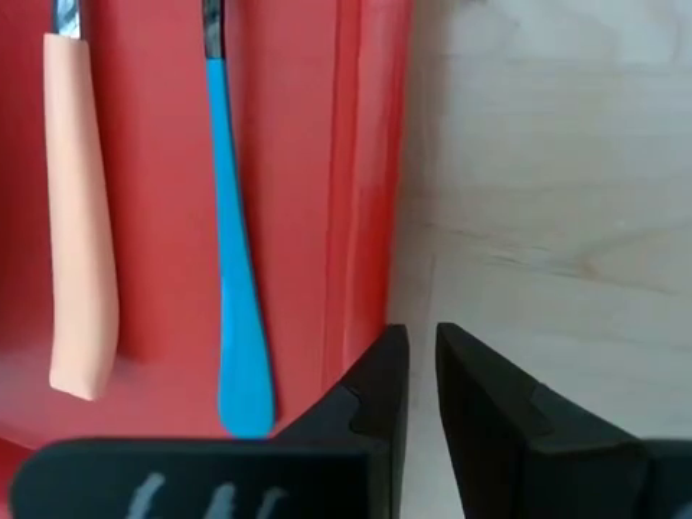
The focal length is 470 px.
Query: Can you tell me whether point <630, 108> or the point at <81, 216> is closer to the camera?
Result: Point <630, 108>
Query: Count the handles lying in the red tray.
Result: There are two handles in the red tray.
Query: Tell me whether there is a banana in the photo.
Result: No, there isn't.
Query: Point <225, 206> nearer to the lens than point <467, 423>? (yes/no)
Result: No
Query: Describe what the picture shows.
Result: Two utensil-like objects, one with a peach handle and one with a blue handle, lie in a red tray on a pale wooden surface, with black gripper fingers in the foreground.
